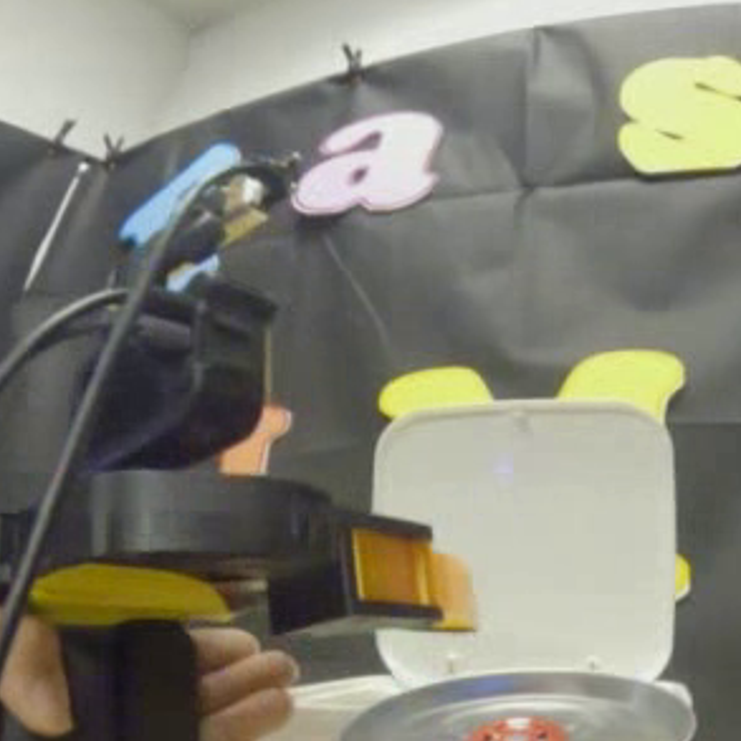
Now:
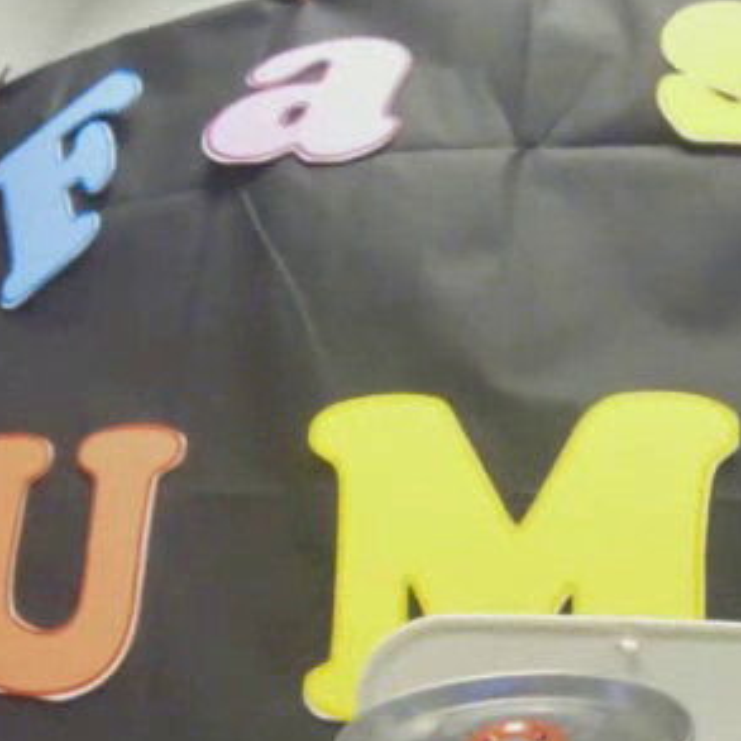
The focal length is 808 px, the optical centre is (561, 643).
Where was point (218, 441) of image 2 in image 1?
[313, 412]
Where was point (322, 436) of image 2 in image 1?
[388, 401]
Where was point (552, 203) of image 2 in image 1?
[548, 228]
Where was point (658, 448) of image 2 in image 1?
[625, 390]
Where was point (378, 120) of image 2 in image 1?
[420, 176]
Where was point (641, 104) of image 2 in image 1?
[609, 149]
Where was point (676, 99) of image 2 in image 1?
[633, 142]
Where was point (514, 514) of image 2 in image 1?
hidden
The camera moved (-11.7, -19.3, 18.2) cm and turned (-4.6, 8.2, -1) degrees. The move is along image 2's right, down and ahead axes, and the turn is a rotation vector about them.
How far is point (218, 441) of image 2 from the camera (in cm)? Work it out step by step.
Same point in image 1: (313, 412)
Lens distortion: too large to triangulate
Depth by eye: about 65.6 cm
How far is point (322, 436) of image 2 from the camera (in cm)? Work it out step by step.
Same point in image 1: (388, 401)
Lens distortion: too large to triangulate
Depth by eye: about 63.9 cm
